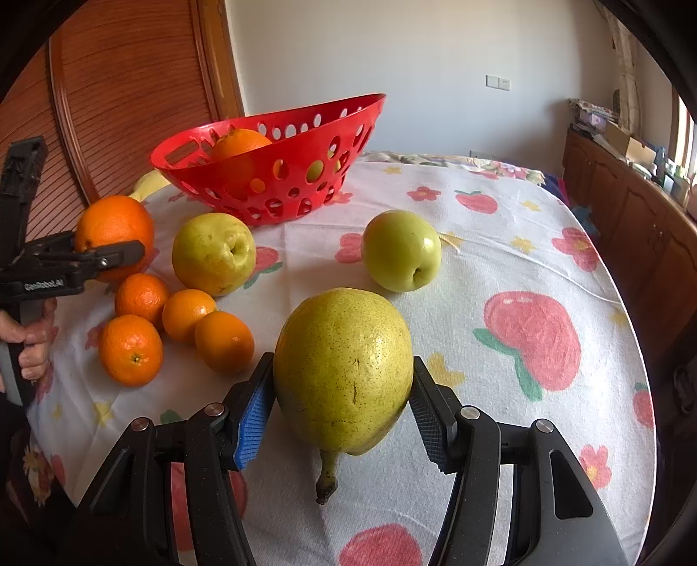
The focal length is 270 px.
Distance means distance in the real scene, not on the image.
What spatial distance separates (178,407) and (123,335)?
5.4 cm

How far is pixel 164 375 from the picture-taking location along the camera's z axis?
0.140 m

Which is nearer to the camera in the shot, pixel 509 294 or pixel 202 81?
pixel 509 294

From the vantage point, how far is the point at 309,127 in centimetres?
31.3

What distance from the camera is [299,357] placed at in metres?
0.088

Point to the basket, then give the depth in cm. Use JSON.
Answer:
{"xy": [279, 183], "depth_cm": 18.6}

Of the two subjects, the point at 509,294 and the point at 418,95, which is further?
the point at 418,95

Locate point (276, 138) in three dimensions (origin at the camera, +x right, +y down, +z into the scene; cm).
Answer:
(-8.9, -20.8, 32.4)

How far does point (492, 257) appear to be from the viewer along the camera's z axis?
18.8cm

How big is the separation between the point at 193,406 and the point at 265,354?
6.4 cm

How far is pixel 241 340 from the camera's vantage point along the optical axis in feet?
0.429

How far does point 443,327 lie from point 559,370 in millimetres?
81

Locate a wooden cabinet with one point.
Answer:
(632, 204)

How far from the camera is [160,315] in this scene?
15.3 centimetres

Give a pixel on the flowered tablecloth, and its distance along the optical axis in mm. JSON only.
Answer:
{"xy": [501, 270], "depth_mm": 177}

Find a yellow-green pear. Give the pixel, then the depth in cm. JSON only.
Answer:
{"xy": [344, 370], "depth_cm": 8.3}

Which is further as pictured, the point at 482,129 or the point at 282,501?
the point at 482,129

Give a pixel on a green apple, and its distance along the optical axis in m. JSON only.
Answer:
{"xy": [401, 250], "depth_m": 0.144}

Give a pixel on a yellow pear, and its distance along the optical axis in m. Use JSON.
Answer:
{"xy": [214, 252], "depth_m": 0.148}

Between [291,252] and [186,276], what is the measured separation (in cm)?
8.8

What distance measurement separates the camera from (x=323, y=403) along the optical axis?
0.081 meters

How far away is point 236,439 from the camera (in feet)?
0.212

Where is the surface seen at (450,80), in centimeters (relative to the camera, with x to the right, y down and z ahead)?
(73.8, -139.2, 129.0)
